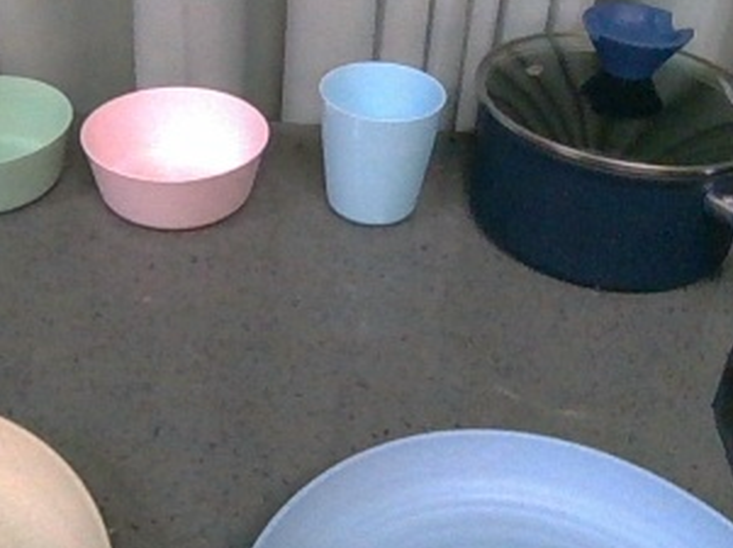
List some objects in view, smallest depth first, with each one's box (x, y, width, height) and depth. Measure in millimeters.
1. light blue cup: [319, 61, 127, 163], 554 mm
2. pink bowl: [80, 88, 190, 141], 657 mm

